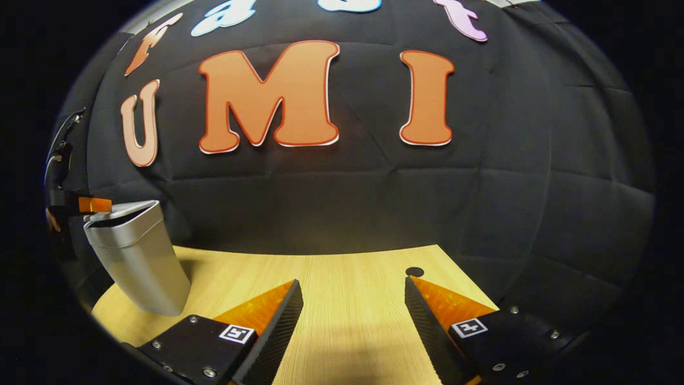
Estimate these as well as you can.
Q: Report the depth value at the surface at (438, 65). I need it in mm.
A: The picture puts the surface at (438, 65) at a depth of 436 mm.
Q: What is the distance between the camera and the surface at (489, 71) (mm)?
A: Seen from the camera, the surface at (489, 71) lies at a depth of 443 mm.
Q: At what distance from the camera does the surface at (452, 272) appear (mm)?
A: Measured from the camera, the surface at (452, 272) is 530 mm away.
